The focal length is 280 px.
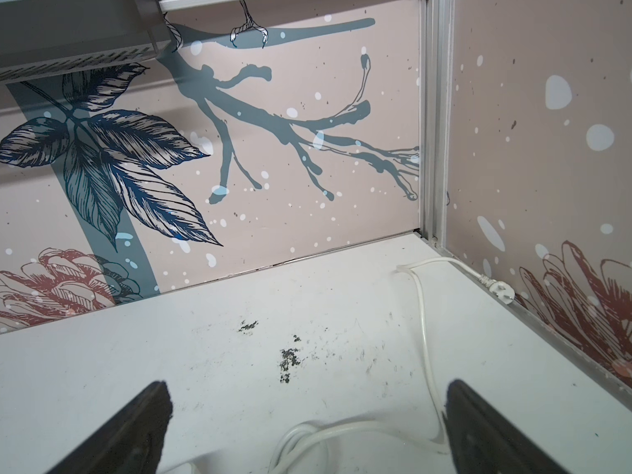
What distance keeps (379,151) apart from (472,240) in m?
0.22

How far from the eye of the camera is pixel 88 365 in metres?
0.38

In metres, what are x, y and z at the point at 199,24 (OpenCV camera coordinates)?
(-0.178, -0.302, 0.414)

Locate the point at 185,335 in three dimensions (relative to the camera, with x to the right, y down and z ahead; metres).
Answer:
(-0.193, 0.136, 0.406)

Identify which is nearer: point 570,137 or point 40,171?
point 570,137

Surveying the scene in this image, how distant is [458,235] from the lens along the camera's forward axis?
0.54 m

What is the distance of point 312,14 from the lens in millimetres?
433

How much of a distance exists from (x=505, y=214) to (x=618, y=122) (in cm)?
17.1

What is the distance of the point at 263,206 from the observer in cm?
53.6

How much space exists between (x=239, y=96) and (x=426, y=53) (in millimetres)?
318

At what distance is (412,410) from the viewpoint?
0.888 feet

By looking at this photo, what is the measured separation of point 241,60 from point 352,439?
500mm

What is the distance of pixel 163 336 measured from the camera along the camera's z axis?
0.41 meters

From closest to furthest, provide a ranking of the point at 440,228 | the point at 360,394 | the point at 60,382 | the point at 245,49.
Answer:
the point at 360,394 → the point at 60,382 → the point at 245,49 → the point at 440,228

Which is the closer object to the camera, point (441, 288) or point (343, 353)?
point (343, 353)

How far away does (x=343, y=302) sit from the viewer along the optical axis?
16.39 inches

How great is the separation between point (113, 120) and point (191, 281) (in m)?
0.30

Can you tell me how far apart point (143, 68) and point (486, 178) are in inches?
21.68

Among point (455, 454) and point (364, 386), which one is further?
point (364, 386)

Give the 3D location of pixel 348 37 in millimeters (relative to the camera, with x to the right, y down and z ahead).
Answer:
(52, -305, 453)

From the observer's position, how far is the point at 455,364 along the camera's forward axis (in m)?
0.30

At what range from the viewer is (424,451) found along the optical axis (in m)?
0.24

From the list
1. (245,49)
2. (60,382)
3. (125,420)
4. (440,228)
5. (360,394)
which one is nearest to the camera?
(125,420)
